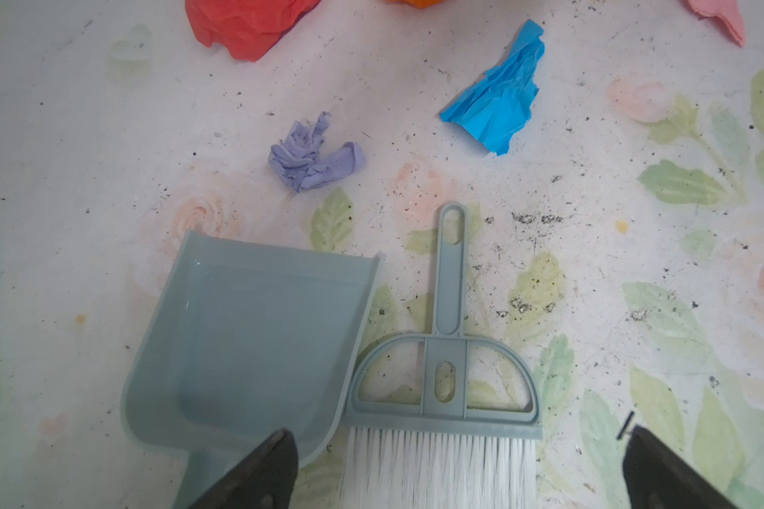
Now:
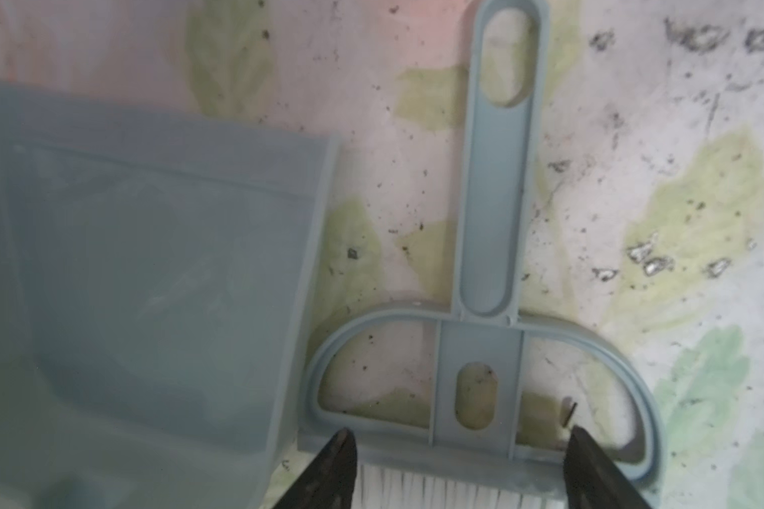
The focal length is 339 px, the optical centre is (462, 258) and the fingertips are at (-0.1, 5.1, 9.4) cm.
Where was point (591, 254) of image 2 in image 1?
[495, 305]
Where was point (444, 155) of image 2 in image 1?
[427, 264]
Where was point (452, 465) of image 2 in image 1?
[434, 424]
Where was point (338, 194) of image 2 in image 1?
[377, 283]
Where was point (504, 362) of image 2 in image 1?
[458, 360]
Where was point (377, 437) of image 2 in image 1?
[390, 413]
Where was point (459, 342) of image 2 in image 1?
[436, 350]
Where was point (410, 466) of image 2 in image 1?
[409, 427]
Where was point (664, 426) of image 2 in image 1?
[540, 390]
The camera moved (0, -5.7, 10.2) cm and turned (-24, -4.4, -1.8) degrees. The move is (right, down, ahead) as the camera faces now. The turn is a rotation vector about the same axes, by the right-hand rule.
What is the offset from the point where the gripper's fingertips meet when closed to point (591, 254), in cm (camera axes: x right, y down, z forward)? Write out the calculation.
In image 1: (495, 305)
Lens distortion: small
With the camera's turn undone = (495, 305) rotated by (24, 4.4, 1.8) degrees = (524, 161)
Disparity in y = 161 - 254 = -93 px
Pixels from centre = 161 - 258 = -97 px
Depth = (focal length · move down - pixels from centre · move ahead) / disparity = (339 · (-5.7) - (-97) · 10.2) / (-93) = (-1932.3 - (-989.4)) / (-93) = -942.9 / (-93) = 10.1 cm
Right of the camera = (x - centre x) · depth / focal length = (591 - 462) · 10.1 / 339 = 3.8 cm
Down from the camera = (y - centre y) · depth / focal length = (254 - 258) · 10.1 / 339 = -0.1 cm
Offset = (right, down, depth) - fingertips = (3.8, -0.1, 10.1) - (-0.1, 5.1, 9.4) = (3.9, -5.2, 0.7) cm
If I closed now, would that point be between the fingertips? no
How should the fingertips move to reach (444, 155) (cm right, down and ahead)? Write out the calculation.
In image 1: (427, 264)
Lens distortion: small, but non-square pixels can throw off triangulation
Depth ≈ 9.4 cm
Right of the camera ≈ -0.5 cm
Down from the camera ≈ -2.7 cm
Offset = (right, down, depth) - fingertips = (-0.5, -2.7, 9.4) - (-0.1, 5.1, 9.4) = (-0.4, -7.8, 0.0) cm
If I closed now, would that point be between the fingertips? no
